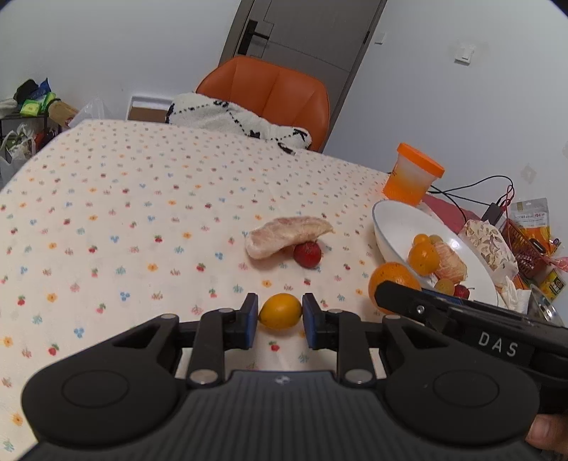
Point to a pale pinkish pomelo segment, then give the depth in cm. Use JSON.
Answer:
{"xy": [284, 236], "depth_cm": 21.8}

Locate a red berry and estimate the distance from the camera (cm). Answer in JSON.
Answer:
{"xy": [307, 254], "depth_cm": 22.4}

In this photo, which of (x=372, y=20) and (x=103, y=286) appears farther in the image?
(x=372, y=20)

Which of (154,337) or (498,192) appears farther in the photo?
(498,192)

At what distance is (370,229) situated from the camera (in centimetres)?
33.3

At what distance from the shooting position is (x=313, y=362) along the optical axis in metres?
0.158

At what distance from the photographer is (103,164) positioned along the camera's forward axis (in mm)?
249

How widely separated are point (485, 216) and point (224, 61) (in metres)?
1.493

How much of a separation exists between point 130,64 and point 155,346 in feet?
5.506

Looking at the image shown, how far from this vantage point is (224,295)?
0.586 feet

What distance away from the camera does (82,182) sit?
0.698 feet

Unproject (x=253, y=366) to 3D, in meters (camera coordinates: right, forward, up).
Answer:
(-0.017, 0.143, -0.077)

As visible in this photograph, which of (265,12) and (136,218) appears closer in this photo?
(136,218)

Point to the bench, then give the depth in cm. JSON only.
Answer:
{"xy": [142, 212], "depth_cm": 21.4}

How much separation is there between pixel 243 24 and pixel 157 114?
723 mm

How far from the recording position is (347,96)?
158.7 centimetres

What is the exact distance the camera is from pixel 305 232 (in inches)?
8.87

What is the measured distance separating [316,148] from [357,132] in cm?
84.2

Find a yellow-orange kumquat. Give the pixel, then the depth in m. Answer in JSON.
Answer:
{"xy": [279, 315], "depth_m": 0.146}

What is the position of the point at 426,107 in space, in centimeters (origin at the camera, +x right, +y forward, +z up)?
(68.8, 101.2, 61.5)

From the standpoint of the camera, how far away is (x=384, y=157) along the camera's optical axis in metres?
1.290
